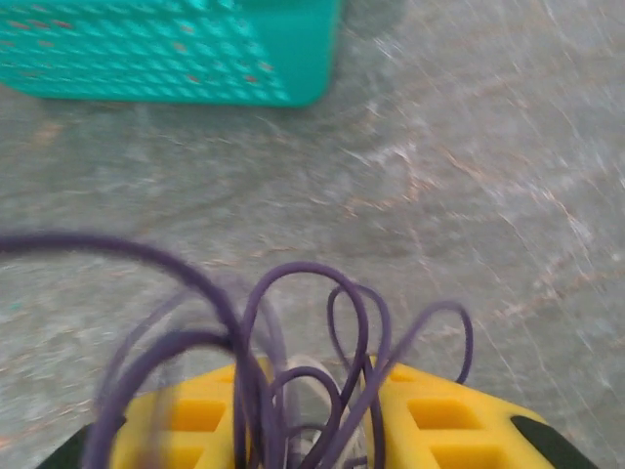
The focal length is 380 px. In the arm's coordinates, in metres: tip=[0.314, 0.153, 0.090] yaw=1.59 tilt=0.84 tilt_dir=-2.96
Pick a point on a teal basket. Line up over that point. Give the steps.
Teal basket: at (257, 53)
Where the gripper would land: (347, 376)
Gap right in the image ≈ -0.026 m
Gap up in the image ≈ 0.121 m
Image right, in the arm's axes = (cos(yaw), sin(yaw)) = (cos(1.59), sin(1.59)) = (-0.019, 1.000)
Image up, in the arm's axes = (-sin(yaw), cos(yaw)) = (-1.000, -0.019)
Move = gap right × image right + gap up × image up = -0.026 × (-0.019, 1.000) + 0.121 × (-1.000, -0.019) = (-0.121, -0.028) m
New position = tip + move = (0.314, 0.153) + (-0.121, -0.028) = (0.193, 0.125) m
Distance to move = √((-0.121)² + (-0.028)²) = 0.124 m
Lined up before moving (within 0.02 m)? 0.124 ≥ 0.02, so no
